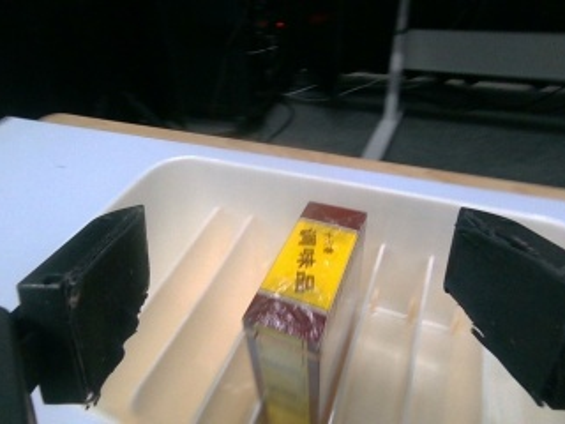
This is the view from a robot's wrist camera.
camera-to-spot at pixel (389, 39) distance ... 173 centimeters
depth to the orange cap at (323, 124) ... not in this picture
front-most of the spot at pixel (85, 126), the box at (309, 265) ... the box at (309, 265)
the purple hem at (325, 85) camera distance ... no purple hem visible
